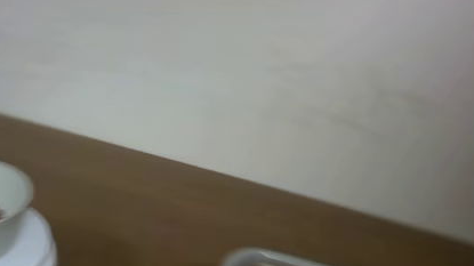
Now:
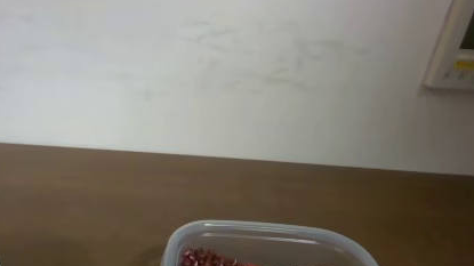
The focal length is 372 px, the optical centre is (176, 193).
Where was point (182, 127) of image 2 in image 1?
[242, 151]
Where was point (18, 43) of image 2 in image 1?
[105, 43]
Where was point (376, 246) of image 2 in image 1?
out of view
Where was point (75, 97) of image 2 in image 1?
[146, 103]
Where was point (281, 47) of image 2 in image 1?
[360, 92]
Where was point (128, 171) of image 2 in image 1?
[182, 184]
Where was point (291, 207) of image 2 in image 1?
[341, 254]
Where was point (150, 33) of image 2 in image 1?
[232, 56]
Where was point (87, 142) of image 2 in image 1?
[147, 147]
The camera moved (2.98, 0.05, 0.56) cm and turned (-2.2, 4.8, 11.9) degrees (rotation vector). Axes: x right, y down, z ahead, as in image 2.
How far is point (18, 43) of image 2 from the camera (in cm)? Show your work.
In image 1: (105, 43)
Lens distortion: small
Without the rotation = (105, 43) rotated by (2.2, -4.8, -11.9) degrees = (39, 44)
Disparity in x = 39 - 18 = 21 px
Pixels from centre = 39 - 176 = -137 px
Depth = (focal length * move right - pixels from centre * move ahead) / disparity = (372 * 2.98 - (-137) * 0.56) / 21 = (1108.56 - (-76.72)) / 21 = 1185.28 / 21 = 56.4 cm
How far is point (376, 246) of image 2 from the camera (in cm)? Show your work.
In image 1: out of view, so can't triangulate
Estimated depth: about 43.0 cm
